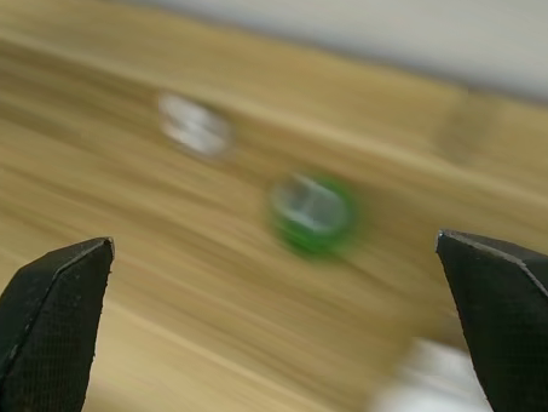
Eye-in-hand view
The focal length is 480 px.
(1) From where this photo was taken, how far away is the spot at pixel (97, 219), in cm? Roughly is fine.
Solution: 29
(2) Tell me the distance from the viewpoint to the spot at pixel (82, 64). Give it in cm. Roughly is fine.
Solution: 32
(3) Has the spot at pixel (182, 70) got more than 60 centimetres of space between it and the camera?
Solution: no
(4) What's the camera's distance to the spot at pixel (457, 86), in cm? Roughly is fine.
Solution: 29
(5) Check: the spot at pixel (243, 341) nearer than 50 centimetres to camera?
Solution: yes
